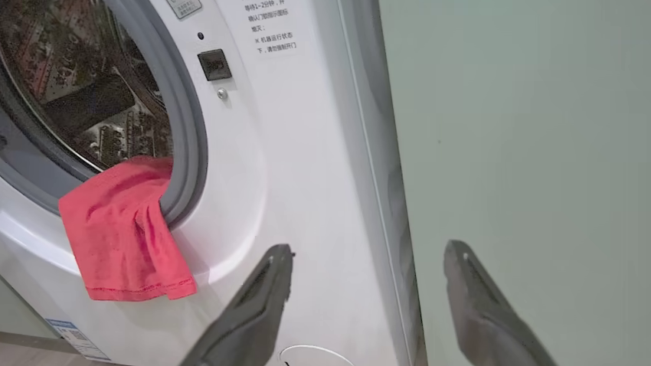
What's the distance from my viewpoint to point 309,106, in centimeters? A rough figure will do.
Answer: About 28 centimeters
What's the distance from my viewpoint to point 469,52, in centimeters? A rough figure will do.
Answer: About 23 centimeters
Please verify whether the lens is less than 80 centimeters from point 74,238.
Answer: Yes
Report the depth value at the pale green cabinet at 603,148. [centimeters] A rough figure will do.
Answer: About 24 centimeters
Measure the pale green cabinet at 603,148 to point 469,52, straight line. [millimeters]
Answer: About 116 millimeters
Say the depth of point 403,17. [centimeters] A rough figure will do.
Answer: About 23 centimeters
